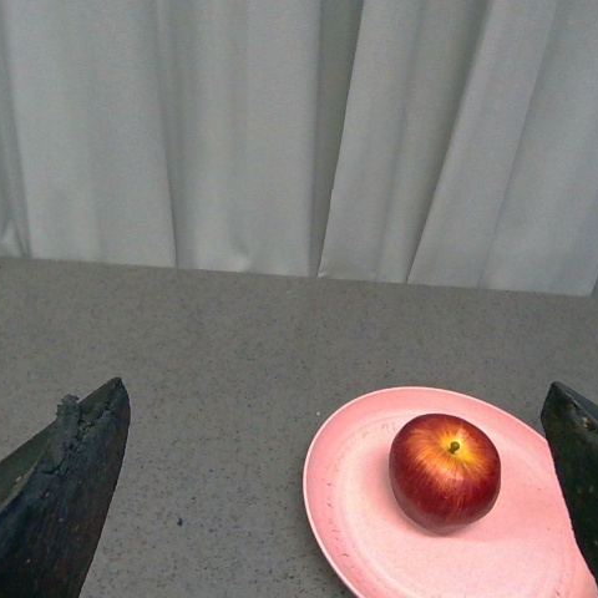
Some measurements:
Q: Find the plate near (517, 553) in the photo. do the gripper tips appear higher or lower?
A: higher
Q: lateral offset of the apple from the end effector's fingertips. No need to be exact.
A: right by 10 centimetres
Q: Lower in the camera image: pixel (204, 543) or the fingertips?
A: pixel (204, 543)
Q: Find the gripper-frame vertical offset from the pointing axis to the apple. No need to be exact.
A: down by 20 centimetres
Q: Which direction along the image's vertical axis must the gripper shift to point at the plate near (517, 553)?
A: down
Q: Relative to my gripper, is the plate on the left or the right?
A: right
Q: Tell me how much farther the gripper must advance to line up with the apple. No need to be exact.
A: 17 centimetres
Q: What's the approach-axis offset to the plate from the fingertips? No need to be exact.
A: 14 centimetres
